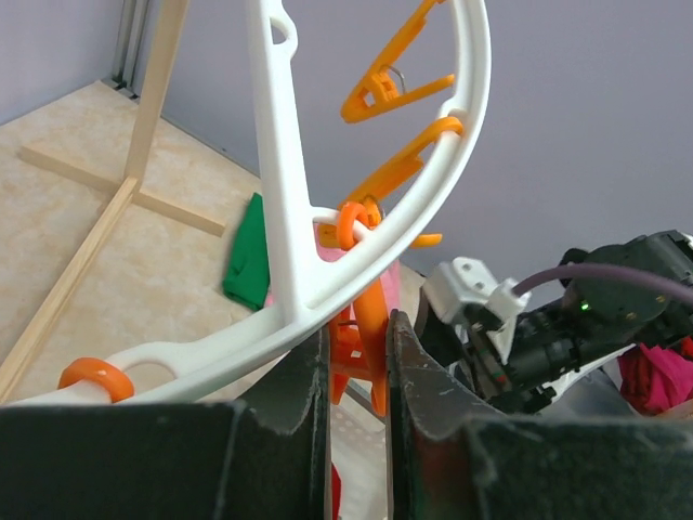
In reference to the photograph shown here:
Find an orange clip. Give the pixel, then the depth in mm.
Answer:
[363, 358], 133 mm

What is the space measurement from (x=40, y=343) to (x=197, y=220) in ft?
0.858

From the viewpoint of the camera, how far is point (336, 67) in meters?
0.745

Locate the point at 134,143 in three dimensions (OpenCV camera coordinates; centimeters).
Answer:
(-26.4, -14.6, 59.2)

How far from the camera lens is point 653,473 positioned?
0.030 meters

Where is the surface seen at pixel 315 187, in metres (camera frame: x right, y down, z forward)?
(-0.057, -0.136, 0.891)

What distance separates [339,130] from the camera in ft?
2.651

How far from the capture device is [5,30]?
0.585 metres

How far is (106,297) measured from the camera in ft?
1.816

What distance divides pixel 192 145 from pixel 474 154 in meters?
0.473

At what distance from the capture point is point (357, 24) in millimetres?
697

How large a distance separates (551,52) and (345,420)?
568 mm

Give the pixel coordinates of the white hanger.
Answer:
(220, 349)

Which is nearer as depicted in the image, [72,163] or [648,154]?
[72,163]

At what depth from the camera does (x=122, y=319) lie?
1.791 feet

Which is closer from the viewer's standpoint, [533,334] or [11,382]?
[533,334]

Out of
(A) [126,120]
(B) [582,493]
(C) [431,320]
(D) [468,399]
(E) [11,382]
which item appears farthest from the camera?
(A) [126,120]

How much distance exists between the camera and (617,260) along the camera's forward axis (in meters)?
0.314

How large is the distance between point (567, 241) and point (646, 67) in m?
0.297
